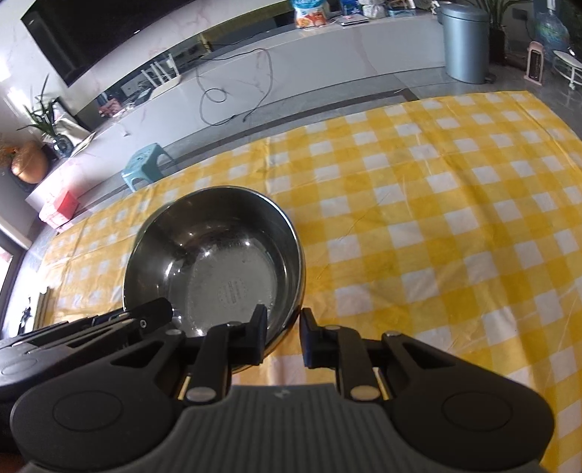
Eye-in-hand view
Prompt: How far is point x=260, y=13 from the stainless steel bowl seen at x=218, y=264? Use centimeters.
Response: 154.0cm or so.

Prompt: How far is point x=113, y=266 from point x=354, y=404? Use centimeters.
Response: 43.5cm or so.

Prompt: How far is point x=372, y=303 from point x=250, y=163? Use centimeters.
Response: 26.7cm or so.

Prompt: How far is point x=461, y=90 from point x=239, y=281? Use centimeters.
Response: 136.0cm or so.

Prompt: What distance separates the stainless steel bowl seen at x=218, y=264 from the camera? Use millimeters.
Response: Roughly 194mm from the viewpoint.

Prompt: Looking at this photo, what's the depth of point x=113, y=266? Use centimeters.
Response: It's 37.3cm away.

